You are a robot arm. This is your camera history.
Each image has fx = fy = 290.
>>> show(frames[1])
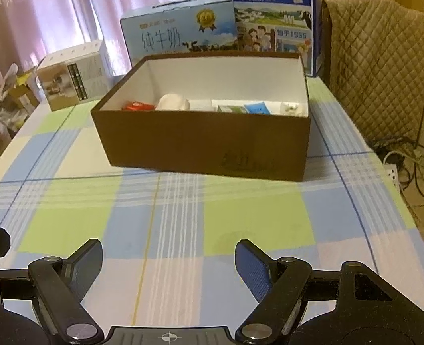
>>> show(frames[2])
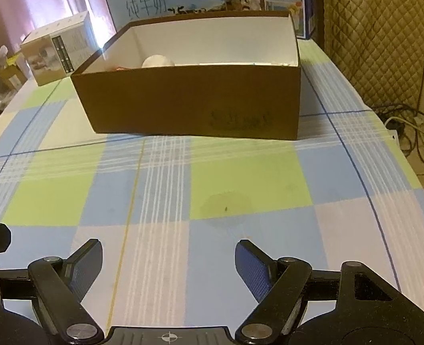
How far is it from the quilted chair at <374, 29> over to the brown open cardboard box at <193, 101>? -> Taking depth into account, the quilted chair at <374, 29> and the brown open cardboard box at <193, 101> are 66.7 cm apart.
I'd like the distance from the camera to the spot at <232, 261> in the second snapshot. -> The z-distance from the camera to the spot at <232, 261> in the second snapshot is 29.9 cm.
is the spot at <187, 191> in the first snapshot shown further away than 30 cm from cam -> Yes
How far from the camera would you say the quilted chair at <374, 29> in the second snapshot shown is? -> Looking through the camera, the quilted chair at <374, 29> in the second snapshot shown is about 70.4 cm away.
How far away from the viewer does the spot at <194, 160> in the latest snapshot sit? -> The distance between the lens and the spot at <194, 160> in the latest snapshot is 41.3 cm.
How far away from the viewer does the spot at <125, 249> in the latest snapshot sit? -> The spot at <125, 249> in the latest snapshot sits 32.0 cm from the camera.
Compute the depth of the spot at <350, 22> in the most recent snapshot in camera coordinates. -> The depth of the spot at <350, 22> in the most recent snapshot is 69.0 cm.
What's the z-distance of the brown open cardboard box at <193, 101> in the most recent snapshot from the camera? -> From the lens, the brown open cardboard box at <193, 101> in the most recent snapshot is about 40.0 cm away.
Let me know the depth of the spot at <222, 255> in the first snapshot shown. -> The picture puts the spot at <222, 255> in the first snapshot shown at a depth of 36.5 cm.
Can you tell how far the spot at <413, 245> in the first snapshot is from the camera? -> Seen from the camera, the spot at <413, 245> in the first snapshot lies at a depth of 33.1 cm.
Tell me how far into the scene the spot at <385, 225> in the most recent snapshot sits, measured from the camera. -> The distance between the camera and the spot at <385, 225> in the most recent snapshot comes out to 29.9 cm.
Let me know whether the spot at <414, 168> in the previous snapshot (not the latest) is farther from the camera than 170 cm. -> No
